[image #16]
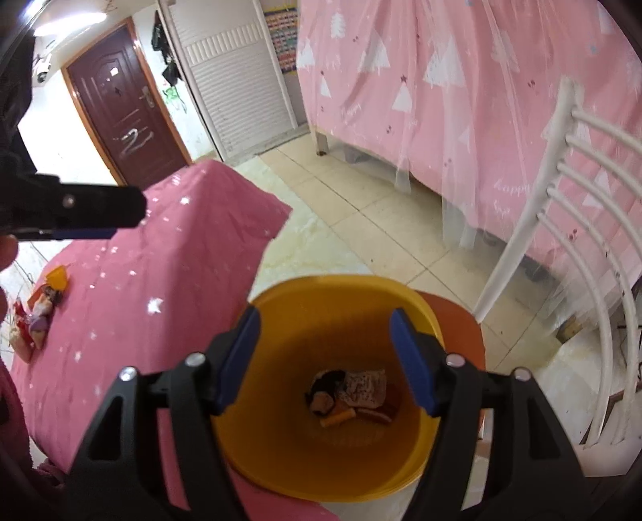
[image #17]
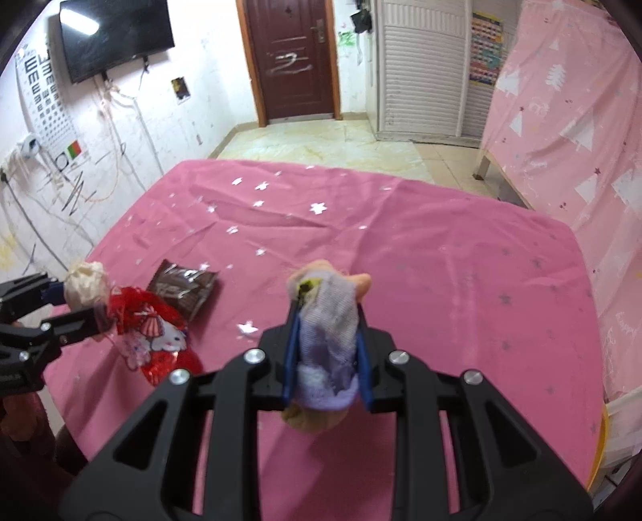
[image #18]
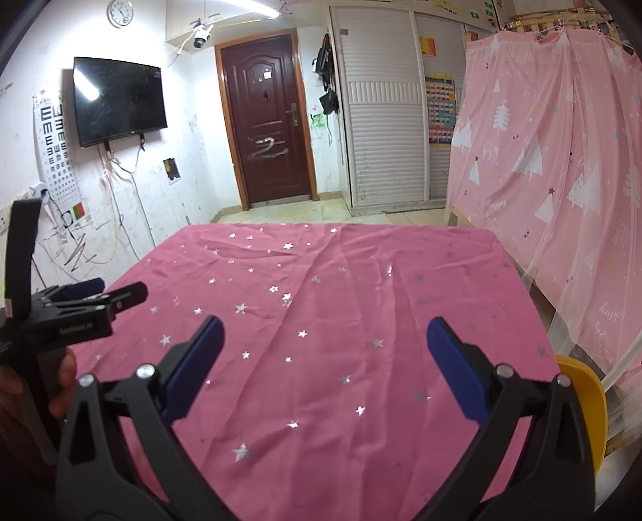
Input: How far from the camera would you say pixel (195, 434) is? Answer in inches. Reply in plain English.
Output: It's about 4.7 inches away.
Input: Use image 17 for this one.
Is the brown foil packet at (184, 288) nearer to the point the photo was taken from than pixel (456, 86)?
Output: Yes
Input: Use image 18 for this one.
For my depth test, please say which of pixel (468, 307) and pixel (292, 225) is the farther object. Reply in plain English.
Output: The more distant is pixel (292, 225).
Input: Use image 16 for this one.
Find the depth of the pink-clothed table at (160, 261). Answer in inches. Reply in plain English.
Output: It's 6.9 inches away.
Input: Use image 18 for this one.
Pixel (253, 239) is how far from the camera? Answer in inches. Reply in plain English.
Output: Roughly 14.7 inches from the viewpoint.
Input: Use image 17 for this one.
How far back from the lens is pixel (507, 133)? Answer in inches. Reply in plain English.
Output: Roughly 41.6 inches from the viewpoint.
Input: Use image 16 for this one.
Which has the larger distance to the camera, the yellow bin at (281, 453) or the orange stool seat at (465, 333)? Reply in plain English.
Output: That would be the orange stool seat.
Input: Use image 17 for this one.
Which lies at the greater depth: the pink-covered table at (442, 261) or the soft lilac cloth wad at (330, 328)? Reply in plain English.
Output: The pink-covered table is further away.
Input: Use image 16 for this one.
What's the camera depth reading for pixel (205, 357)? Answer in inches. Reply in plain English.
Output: Roughly 2.8 inches.
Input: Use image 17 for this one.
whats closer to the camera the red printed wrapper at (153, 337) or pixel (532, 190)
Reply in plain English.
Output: the red printed wrapper at (153, 337)
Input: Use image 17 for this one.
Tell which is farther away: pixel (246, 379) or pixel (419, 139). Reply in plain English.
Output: That's pixel (419, 139).
